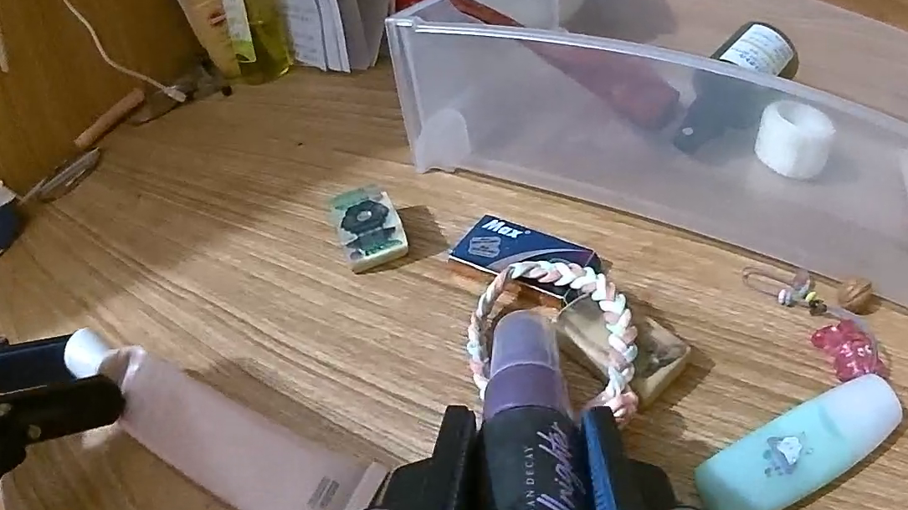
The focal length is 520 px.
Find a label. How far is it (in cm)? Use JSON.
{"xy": [761, 46], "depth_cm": 22.5}
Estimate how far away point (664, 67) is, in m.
0.15
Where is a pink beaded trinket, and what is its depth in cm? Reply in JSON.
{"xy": [849, 353], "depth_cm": 15.5}
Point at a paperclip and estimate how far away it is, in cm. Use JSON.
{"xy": [809, 288], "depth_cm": 17.9}
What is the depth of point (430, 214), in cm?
22.1
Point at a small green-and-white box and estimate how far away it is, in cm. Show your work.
Position in the image: (368, 227)
Endpoints: (337, 238), (398, 215)
Span in pixels = sqrt((398 - 337)^2 + (238 - 215)^2) = 65 px
Actual span: about 2.6 cm
Distance from the camera = focal length * actual span / span in pixels = 520 * 2.6 / 65 = 20.8 cm
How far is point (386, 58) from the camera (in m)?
0.36
